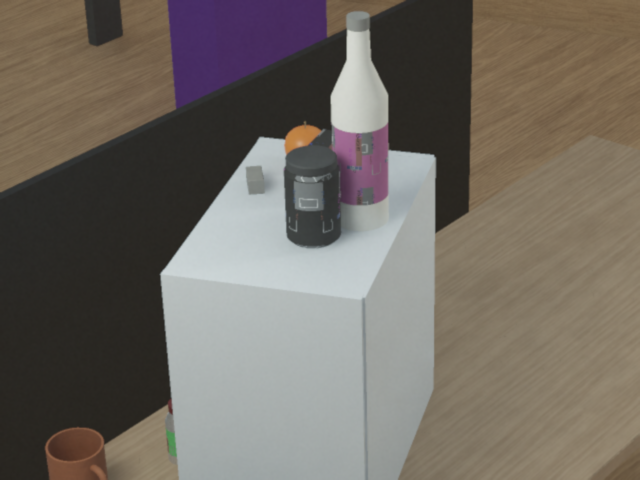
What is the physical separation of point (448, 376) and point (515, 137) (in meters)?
2.32

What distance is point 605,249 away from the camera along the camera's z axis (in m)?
2.98

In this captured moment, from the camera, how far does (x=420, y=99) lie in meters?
3.45

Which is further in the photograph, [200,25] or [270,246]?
[200,25]

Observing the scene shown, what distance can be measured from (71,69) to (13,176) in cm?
78.6

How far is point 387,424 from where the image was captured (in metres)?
2.28

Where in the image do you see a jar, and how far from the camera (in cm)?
[312, 196], 212.5 cm

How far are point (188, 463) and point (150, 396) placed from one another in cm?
79.8

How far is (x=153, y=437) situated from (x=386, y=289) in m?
0.54

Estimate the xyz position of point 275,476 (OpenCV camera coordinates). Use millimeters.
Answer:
(-62, 329, 2237)

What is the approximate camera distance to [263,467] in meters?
2.23

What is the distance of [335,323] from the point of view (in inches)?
81.97

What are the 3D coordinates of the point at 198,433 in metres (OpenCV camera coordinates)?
(-0.169, 0.270, 2.238)

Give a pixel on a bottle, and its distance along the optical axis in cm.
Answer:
(361, 133), 213.6 cm

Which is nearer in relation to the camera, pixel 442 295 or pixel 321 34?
pixel 442 295

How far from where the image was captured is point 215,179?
3.01 meters

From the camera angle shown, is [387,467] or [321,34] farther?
[321,34]

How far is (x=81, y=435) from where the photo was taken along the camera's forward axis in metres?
2.38

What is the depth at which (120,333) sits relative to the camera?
293.5 centimetres
